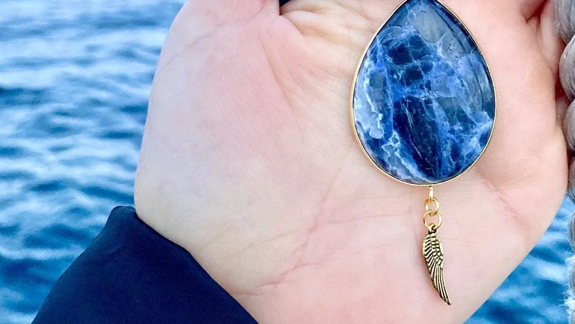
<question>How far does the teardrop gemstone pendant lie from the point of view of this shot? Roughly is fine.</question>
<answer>28 cm</answer>
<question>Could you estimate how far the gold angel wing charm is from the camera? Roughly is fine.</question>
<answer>28 cm</answer>
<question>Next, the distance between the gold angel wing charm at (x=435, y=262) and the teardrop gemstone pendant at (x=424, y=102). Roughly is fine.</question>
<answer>4 cm</answer>
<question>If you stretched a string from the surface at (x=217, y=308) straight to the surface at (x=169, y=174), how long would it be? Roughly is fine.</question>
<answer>3 cm</answer>
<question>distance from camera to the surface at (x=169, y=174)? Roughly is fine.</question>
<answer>28 cm</answer>
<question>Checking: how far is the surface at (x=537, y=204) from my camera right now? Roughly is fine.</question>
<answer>28 cm</answer>
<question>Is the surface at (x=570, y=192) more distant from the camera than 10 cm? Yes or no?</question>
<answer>yes</answer>
